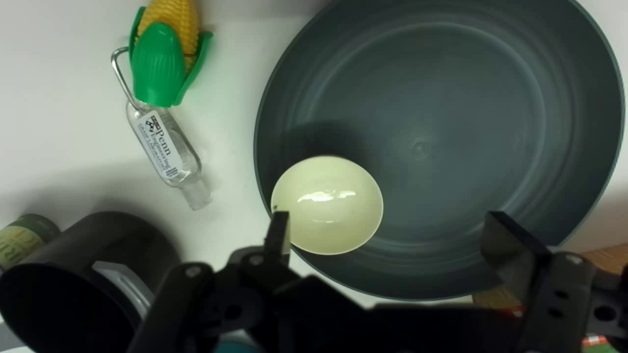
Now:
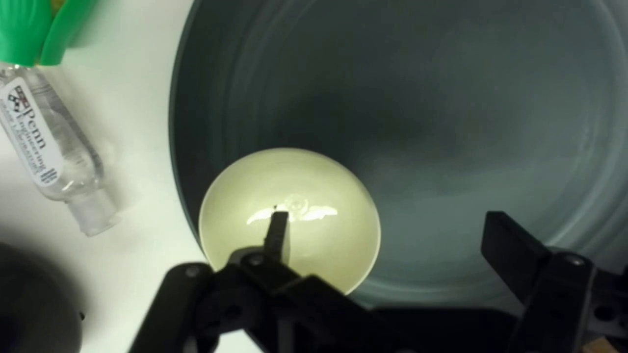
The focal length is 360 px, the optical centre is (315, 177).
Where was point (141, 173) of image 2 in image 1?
[223, 168]
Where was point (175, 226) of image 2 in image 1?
[245, 203]
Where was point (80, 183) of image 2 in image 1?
[188, 176]
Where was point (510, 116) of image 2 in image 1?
[469, 130]
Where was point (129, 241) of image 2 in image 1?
[213, 213]
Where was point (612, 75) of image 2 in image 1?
[533, 104]
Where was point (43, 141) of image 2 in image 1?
[169, 150]
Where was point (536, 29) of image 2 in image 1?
[484, 76]
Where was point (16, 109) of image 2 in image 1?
[151, 130]
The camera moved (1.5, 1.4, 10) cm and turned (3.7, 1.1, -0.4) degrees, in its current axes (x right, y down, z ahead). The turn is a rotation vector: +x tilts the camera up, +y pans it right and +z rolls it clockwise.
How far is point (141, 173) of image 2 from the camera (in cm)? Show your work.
Match in image 1: (223, 168)
Lens distortion: small
Without the rotation = (223, 168) rotated by (-3.7, -1.1, 0.4) degrees = (216, 191)
Shift in x = 216 − 141 = 75 px
Pixels from centre = 216 − 315 = -99 px
Depth = (focal length × move right − pixels from centre × move ahead) ÷ shift = (360 × 1.5 − (-99) × 10) ÷ 75 = (540 − (-990)) ÷ 75 = 1530 ÷ 75 = 20.4 cm
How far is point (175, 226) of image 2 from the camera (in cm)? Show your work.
Match in image 1: (245, 203)
Lens distortion: small
Without the rotation = (245, 203) rotated by (-3.7, -1.1, 0.4) degrees = (237, 226)
Shift in x = 237 − 175 = 62 px
Pixels from centre = 237 − 315 = -78 px
Depth = (focal length × move right − pixels from centre × move ahead) ÷ shift = (360 × 1.5 − (-78) × 10) ÷ 62 = (540 − (-780)) ÷ 62 = 1320 ÷ 62 = 21.3 cm
